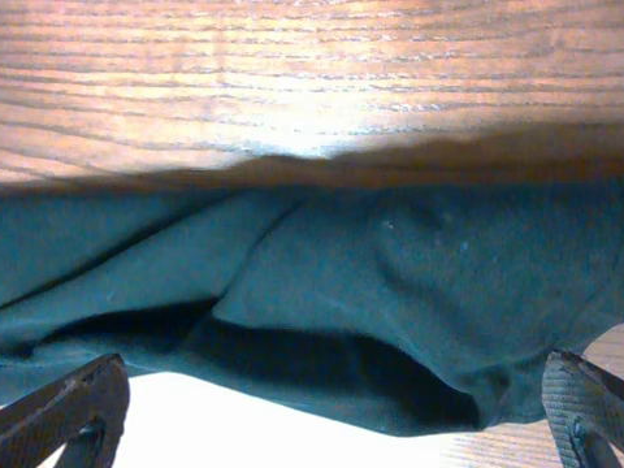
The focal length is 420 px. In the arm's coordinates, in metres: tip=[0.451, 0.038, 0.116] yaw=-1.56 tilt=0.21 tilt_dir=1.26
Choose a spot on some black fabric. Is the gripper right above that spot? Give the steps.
Black fabric: pixel (375, 306)
Going straight down, the gripper lands at: (372, 246)
Error right in the image ≈ 0.002 m
Error up in the image ≈ -0.028 m
Image right, in the arm's axes = (cos(yaw), sin(yaw)) = (cos(-1.56), sin(-1.56)) = (0.011, -1.000)
Image up, in the arm's axes = (-sin(yaw), cos(yaw)) = (1.000, 0.011)
Move = error right · image right + error up · image up = 0.002 · (0.011, -1.000) + (-0.028) · (1.000, 0.011) = (-0.028, -0.002) m
Goal = tip + move = (0.451, 0.038) + (-0.028, -0.002) = (0.423, 0.036) m
Distance to move = √((-0.028)² + (-0.002)²) = 0.028 m
Lined up (within 0.02 m)? 0.028 ≥ 0.02, so no
